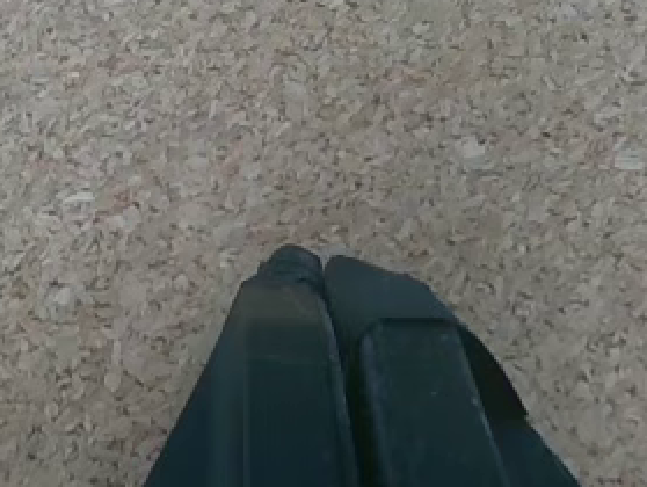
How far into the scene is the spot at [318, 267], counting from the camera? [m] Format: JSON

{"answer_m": 0.104}

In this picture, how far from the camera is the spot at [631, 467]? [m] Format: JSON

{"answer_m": 0.099}

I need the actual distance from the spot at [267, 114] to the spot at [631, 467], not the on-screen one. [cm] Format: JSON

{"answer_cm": 5.9}

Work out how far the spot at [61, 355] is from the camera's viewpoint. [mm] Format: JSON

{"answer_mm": 103}

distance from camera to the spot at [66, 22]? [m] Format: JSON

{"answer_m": 0.124}

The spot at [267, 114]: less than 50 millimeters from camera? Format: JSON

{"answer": false}

